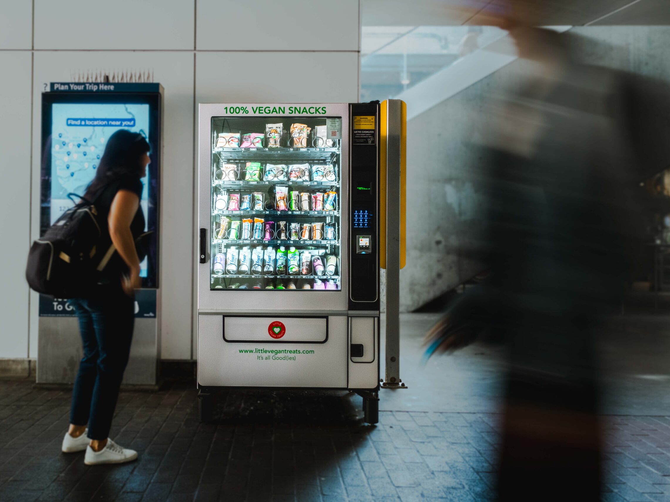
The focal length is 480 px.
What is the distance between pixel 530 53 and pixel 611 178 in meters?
0.45

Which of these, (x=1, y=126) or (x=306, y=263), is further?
(x=1, y=126)

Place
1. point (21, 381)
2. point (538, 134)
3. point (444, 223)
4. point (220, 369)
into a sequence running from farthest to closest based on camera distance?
point (444, 223) > point (21, 381) > point (220, 369) > point (538, 134)

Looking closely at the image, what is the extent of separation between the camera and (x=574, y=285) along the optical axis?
1.53m

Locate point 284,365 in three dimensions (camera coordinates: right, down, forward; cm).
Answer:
(-36, 82, 339)

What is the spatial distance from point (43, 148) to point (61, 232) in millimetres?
2083

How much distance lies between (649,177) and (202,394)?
9.59 ft

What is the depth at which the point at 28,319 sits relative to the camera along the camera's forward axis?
432cm

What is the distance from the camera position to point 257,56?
4.37 metres

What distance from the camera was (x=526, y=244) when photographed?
1.47 meters

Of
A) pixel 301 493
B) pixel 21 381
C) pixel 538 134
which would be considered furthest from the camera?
pixel 21 381

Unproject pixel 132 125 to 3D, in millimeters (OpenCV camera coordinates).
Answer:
(-1769, -1095, 4104)

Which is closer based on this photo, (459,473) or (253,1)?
(459,473)

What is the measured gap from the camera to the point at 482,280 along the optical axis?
61.6 inches

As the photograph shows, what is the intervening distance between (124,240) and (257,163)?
1357mm

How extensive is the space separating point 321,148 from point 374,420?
6.50 ft

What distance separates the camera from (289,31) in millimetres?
4364

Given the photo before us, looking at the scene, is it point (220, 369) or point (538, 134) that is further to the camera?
point (220, 369)

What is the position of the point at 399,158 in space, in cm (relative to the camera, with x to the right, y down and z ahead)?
(46, -66, 345)

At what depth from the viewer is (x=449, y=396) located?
410 cm

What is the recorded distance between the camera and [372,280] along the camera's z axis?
3.42 meters

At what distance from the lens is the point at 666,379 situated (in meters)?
4.80

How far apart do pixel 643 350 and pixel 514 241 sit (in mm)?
5855
